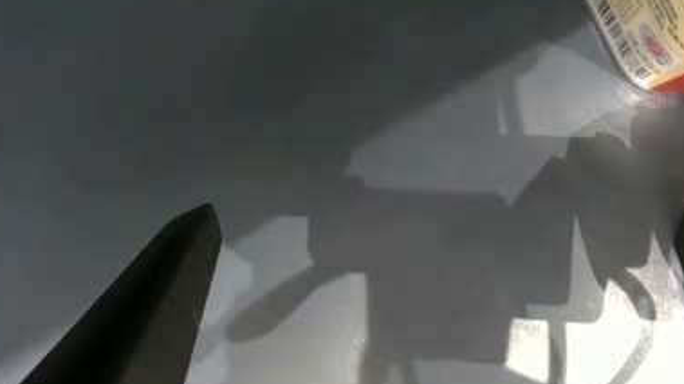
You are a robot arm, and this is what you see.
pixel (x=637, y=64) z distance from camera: 15.0 centimeters
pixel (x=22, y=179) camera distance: 21.0 centimeters
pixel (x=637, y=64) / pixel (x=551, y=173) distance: 3.7 centimeters
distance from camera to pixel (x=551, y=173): 16.9 centimeters
